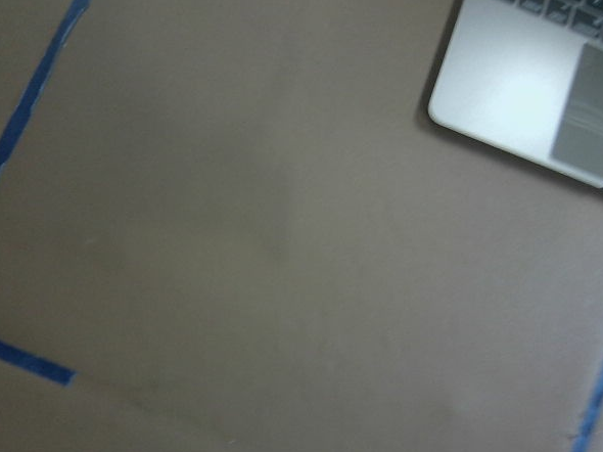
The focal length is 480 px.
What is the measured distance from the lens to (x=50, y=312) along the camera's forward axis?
0.277 meters

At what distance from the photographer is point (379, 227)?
0.979 feet

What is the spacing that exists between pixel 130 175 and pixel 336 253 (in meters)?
0.133

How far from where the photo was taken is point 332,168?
0.297 metres

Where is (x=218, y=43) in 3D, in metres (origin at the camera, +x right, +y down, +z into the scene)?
(-0.052, -0.113, 0.294)

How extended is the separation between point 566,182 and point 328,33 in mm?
184

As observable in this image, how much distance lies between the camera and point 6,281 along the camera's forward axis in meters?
0.275

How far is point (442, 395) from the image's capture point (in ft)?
0.976

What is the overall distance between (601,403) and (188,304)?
0.272 metres

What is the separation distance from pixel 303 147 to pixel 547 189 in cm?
16.3

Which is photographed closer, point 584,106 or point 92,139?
point 92,139

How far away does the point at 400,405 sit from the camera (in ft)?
0.967

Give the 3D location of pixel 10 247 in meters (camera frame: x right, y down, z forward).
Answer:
(-0.168, 0.013, 0.277)

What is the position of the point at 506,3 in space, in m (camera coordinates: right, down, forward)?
(0.135, -0.147, 0.311)

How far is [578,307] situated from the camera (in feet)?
1.012

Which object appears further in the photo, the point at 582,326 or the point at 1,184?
the point at 582,326

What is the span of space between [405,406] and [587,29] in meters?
0.276

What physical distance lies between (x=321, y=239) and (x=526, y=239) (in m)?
0.135

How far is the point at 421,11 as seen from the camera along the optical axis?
30.9 cm

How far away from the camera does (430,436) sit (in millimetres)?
295
